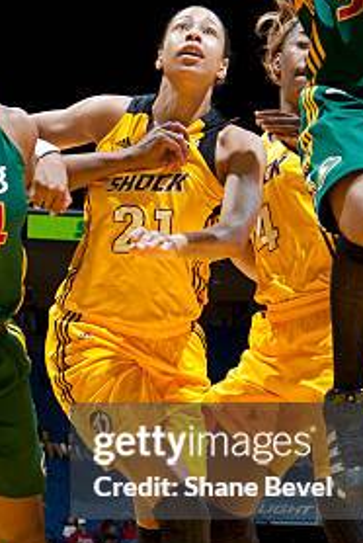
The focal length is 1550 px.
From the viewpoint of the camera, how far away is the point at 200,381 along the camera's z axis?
5398 mm

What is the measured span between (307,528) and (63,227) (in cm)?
539

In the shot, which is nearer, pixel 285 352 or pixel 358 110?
pixel 358 110

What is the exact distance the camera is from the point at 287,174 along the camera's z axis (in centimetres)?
587

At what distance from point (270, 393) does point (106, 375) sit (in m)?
0.69

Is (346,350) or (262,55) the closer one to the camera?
(346,350)

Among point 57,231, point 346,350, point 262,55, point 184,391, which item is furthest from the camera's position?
point 57,231

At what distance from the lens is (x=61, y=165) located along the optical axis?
4.83 m

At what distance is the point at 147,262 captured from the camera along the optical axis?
17.5 feet

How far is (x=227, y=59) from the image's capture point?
561 centimetres

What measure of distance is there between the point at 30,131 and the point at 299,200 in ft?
4.45

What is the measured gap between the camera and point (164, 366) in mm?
5322

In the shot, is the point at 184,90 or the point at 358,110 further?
the point at 184,90

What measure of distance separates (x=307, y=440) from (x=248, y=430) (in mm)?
214

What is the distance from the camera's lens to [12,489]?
4.55 m

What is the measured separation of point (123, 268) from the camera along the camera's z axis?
5353 millimetres

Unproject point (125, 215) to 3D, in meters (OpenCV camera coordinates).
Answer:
(-0.19, -0.19, 5.41)

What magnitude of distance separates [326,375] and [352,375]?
1.40 metres

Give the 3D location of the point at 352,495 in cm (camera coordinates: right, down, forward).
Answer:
(45, 58, 406)

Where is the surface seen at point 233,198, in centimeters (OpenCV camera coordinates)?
(17, -24, 515)

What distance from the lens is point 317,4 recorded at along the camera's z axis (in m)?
4.50

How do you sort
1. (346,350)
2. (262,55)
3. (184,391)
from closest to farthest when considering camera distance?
(346,350)
(184,391)
(262,55)

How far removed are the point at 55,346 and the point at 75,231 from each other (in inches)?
643
